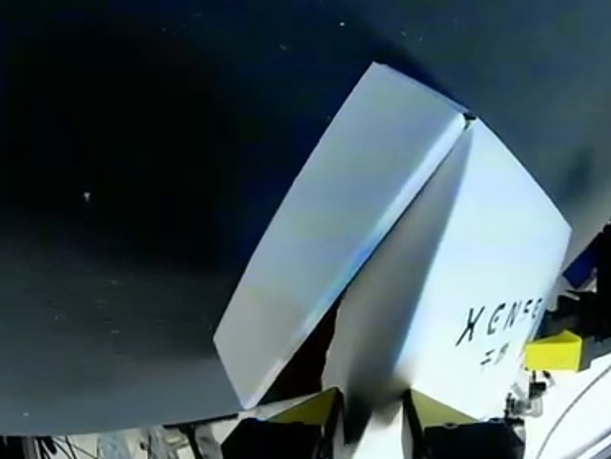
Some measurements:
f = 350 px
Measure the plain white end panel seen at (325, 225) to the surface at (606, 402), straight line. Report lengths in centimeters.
510.7
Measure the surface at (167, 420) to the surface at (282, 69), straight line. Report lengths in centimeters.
22.2
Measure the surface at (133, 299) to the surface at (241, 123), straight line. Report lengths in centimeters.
7.7
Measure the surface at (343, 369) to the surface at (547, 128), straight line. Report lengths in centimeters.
18.2
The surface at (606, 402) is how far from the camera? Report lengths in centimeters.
274.9
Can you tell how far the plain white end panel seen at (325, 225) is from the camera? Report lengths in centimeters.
10.8
